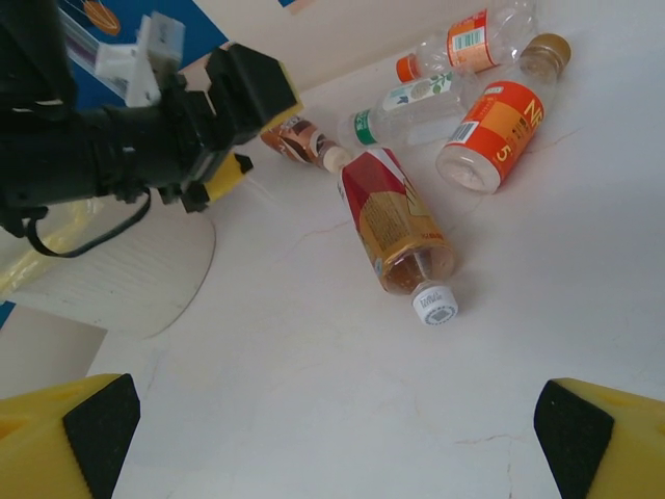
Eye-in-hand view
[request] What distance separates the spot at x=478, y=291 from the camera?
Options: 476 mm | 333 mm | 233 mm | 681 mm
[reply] 333 mm
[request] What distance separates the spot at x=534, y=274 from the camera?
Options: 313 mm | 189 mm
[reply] 313 mm
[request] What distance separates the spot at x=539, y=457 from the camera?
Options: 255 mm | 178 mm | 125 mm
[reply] 255 mm
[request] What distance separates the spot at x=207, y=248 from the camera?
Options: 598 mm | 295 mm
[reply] 598 mm
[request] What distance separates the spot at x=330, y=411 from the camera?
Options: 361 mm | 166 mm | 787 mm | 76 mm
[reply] 361 mm
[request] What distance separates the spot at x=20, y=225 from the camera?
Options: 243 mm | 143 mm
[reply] 243 mm
